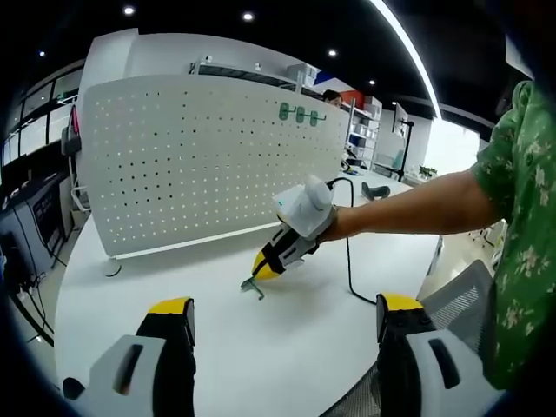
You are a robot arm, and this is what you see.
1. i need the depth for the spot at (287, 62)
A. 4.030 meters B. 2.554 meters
B. 2.554 meters
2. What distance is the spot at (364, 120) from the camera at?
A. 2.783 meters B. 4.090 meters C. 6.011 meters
B. 4.090 meters
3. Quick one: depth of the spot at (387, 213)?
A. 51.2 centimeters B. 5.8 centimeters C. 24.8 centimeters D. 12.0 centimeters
C. 24.8 centimeters
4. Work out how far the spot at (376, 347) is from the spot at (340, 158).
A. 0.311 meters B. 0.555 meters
B. 0.555 meters
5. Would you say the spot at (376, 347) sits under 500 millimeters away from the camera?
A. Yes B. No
A. Yes
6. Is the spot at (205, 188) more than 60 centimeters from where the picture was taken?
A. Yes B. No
B. No
